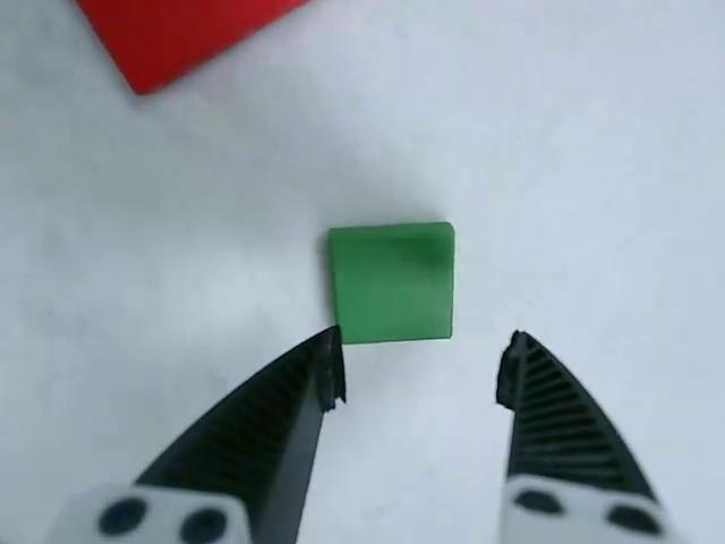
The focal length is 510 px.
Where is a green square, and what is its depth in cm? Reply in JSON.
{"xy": [390, 283], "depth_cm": 14.9}
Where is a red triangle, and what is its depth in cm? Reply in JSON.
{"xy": [181, 33], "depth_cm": 12.3}
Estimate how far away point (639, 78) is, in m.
0.139
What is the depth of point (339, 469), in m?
0.183
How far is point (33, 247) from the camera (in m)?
0.149
